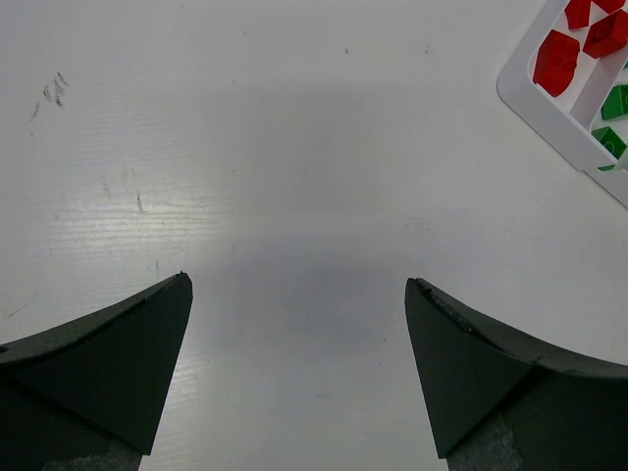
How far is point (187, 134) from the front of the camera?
1.048 ft

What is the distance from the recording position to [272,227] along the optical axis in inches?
13.22

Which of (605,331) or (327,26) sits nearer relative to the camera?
(327,26)

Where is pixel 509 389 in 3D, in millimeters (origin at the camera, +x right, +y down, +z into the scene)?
(37, 28, 71)

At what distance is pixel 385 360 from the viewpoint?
360 millimetres

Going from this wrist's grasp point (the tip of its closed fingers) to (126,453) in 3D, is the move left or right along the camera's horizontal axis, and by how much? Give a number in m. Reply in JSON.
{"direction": "left", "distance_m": 0.043}

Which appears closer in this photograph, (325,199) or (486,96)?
(325,199)

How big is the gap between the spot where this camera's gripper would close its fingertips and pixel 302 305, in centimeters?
19.8

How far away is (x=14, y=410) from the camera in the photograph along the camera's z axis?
2.48 inches

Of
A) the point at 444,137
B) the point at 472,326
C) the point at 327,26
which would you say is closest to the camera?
the point at 472,326

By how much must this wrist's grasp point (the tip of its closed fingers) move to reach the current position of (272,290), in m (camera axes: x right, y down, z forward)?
(-0.029, 0.029, 0.187)

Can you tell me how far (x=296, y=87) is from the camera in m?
0.340

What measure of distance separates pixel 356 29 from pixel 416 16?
64 mm

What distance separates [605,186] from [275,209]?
1.170 ft

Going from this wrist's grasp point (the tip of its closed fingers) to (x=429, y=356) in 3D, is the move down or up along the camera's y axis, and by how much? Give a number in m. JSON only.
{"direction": "down", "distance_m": 0.020}

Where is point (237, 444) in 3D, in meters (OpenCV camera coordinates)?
(-0.065, 0.180, 0.330)

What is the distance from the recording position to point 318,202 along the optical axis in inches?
13.57

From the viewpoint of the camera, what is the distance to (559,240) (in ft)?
1.324

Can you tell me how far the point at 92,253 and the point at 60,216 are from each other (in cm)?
3.8

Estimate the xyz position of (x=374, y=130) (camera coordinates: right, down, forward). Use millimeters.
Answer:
(57, -100, 356)

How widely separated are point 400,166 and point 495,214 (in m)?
0.112

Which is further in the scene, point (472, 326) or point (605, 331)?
point (605, 331)

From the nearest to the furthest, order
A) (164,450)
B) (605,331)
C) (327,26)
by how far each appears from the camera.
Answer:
(164,450) < (327,26) < (605,331)

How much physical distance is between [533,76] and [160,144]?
1.222ft

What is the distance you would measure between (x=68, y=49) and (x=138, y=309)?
29.4 centimetres

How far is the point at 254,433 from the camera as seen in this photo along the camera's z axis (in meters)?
0.334

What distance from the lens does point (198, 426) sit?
1.060 ft
